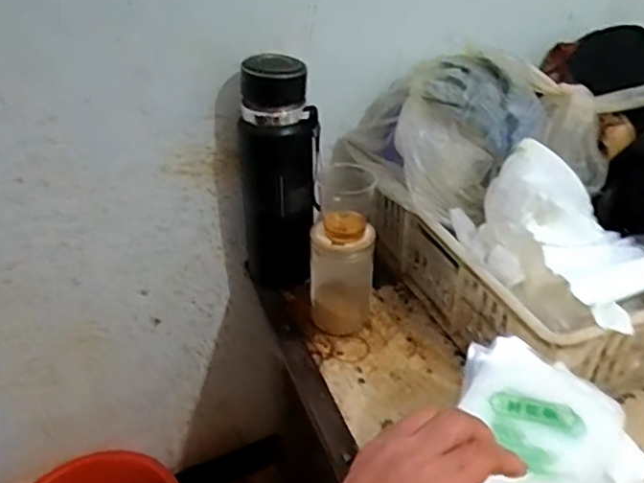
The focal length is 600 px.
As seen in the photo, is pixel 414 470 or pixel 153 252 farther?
pixel 153 252

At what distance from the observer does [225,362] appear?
0.93 metres

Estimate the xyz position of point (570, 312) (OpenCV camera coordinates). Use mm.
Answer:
(231, 66, 563)

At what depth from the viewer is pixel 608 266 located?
0.56 meters

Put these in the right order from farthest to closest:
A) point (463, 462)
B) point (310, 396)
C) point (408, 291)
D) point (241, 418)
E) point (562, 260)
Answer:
1. point (241, 418)
2. point (408, 291)
3. point (310, 396)
4. point (562, 260)
5. point (463, 462)

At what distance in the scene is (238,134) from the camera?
702 mm

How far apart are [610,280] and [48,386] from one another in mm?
707

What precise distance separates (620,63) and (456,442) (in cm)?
62.0

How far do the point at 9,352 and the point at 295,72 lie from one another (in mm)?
496

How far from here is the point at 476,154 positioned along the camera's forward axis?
2.223 ft

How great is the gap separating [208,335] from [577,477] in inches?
22.57

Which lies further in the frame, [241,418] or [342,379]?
[241,418]

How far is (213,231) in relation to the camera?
766mm

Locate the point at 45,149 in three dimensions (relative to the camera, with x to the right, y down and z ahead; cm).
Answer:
(-30.8, -10.2, 66.9)

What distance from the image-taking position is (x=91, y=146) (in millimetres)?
696

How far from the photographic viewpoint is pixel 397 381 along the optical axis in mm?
651

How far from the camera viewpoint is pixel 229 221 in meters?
0.78

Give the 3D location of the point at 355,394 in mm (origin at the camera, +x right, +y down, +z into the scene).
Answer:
(35, 161, 636)

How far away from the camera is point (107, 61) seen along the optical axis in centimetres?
54.7

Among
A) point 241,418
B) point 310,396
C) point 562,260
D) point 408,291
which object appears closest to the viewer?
point 562,260

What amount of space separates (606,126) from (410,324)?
12.28 inches

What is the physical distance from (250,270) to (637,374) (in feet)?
1.53

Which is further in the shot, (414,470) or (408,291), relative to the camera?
(408,291)
